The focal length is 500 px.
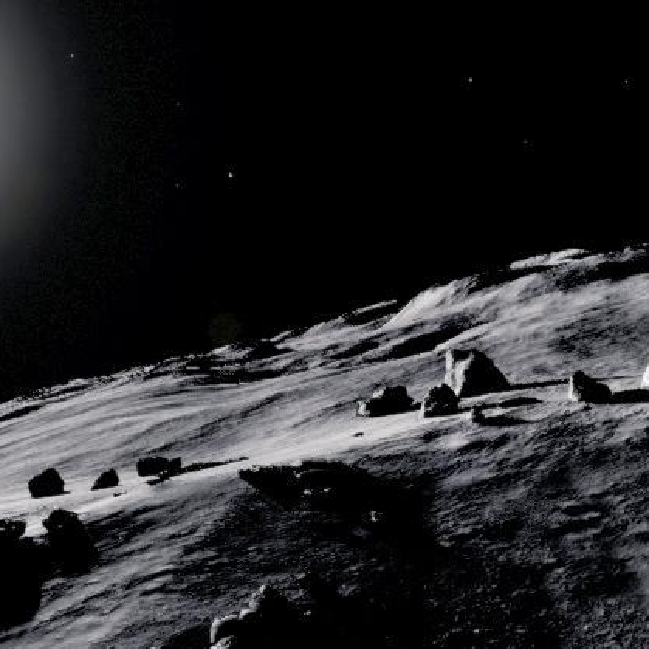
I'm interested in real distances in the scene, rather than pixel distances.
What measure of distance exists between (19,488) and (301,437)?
31655 millimetres

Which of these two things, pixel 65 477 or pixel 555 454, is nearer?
pixel 555 454

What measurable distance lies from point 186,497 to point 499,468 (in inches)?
413

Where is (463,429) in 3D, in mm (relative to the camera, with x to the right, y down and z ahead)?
(6227, 4866, 21728)

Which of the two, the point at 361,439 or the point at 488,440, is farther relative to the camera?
the point at 361,439

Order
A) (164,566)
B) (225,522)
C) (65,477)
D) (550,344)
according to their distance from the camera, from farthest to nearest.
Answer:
(550,344) > (65,477) > (225,522) > (164,566)

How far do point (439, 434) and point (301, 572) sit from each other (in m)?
12.7

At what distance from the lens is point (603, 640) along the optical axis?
7.72 meters

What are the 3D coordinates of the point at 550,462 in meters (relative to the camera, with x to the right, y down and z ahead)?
(7.28, 4.55, 15.52)

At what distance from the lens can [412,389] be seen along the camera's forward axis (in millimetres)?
60524

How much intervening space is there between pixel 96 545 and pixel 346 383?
63.8m

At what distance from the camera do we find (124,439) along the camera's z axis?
73.9 m

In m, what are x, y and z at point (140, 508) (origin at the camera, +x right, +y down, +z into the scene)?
(-6.17, 6.25, 15.85)

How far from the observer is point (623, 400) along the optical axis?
21.4 m

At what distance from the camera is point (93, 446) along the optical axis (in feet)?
241

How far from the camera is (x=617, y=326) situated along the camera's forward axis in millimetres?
70040

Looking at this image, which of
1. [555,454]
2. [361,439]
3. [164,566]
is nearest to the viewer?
[164,566]

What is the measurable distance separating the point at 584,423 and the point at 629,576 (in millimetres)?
10151

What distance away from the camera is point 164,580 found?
10.6 meters

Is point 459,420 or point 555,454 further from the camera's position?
point 459,420

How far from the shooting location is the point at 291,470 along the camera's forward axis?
17022 millimetres

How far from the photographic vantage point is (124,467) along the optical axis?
182 feet

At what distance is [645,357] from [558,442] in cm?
4039
